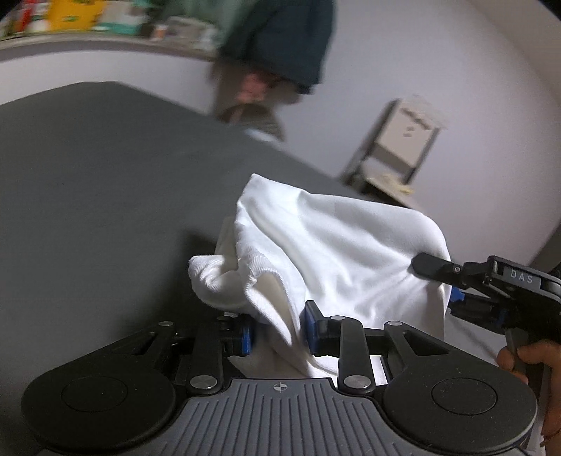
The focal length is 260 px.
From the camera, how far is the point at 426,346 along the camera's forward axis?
7.9 centimetres

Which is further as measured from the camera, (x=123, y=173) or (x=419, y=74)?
(x=419, y=74)

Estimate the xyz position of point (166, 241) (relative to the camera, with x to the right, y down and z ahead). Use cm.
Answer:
(-11.2, -0.6, 24.5)

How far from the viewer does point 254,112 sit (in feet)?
5.158

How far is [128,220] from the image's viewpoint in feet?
0.785

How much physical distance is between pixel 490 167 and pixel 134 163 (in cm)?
231.1

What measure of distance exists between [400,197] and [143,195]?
54.04 inches

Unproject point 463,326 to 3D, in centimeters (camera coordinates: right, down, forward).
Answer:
(34.2, 14.8, 39.2)

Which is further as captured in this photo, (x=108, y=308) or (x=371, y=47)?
(x=371, y=47)

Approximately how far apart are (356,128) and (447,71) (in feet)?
2.823

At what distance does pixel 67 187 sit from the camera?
0.224 m

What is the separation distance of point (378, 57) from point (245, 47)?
0.898m

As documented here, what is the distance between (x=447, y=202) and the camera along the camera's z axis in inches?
69.19

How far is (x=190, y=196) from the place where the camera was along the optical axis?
319 millimetres

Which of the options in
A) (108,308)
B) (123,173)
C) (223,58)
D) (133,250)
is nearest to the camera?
(108,308)

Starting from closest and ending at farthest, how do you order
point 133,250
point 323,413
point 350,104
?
1. point 323,413
2. point 133,250
3. point 350,104

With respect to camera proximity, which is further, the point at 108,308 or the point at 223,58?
the point at 223,58

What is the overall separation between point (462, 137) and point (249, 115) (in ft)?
5.090

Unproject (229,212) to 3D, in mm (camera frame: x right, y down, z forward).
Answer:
(-64, -44, 332)

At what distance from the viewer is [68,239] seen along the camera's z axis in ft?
0.609

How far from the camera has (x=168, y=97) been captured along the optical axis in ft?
3.318

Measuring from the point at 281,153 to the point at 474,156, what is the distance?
1815 millimetres

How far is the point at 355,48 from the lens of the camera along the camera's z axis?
131.8cm
